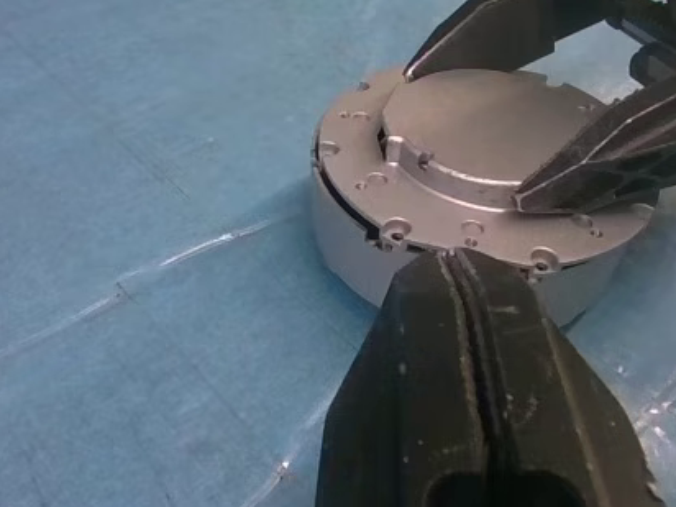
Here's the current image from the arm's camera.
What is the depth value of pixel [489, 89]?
Approx. 0.176m

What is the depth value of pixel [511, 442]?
Approx. 0.061m

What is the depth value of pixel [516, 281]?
Approx. 0.080m

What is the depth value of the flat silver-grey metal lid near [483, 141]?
Approx. 0.160m

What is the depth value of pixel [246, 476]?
Approx. 0.148m

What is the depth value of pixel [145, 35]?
Approx. 0.253m

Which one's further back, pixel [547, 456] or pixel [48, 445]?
Pixel [48, 445]

